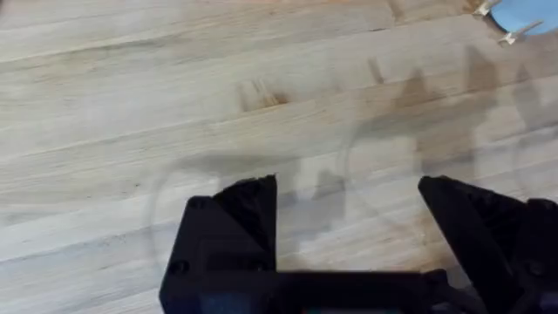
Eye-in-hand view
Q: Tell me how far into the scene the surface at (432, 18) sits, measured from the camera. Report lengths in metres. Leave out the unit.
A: 0.543
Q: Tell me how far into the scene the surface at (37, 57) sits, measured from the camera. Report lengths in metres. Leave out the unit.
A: 0.460
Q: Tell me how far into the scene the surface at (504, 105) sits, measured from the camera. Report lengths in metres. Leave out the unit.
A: 0.553
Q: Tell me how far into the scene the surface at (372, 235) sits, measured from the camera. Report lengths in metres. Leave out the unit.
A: 0.511
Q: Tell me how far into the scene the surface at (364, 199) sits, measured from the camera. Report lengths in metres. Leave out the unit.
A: 0.512
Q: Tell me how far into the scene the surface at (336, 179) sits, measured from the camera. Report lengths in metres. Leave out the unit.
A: 0.508
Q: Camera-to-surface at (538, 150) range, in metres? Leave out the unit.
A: 0.557
